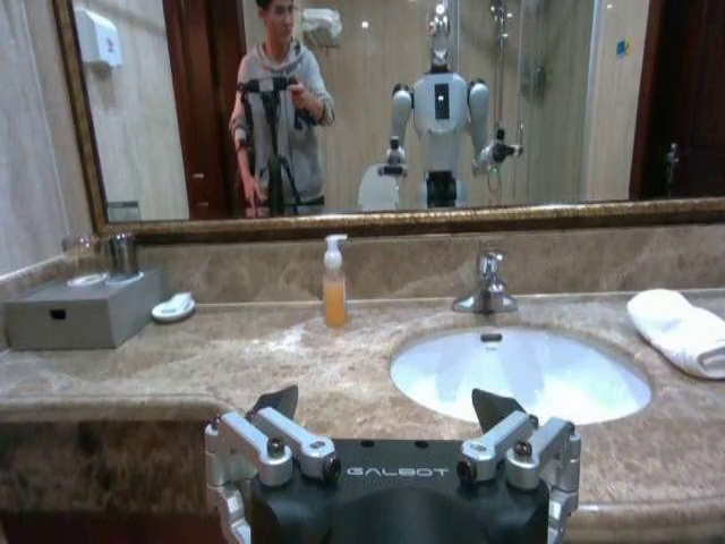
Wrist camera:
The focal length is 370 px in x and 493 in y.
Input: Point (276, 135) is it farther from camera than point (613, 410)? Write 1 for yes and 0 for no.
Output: 1
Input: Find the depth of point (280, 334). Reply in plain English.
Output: 84.2 cm.
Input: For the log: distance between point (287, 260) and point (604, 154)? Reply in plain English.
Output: 218.7 cm or so.
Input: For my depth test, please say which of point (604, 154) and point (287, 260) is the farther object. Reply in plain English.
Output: It's point (604, 154).
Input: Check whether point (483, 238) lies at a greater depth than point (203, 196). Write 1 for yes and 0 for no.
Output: 0
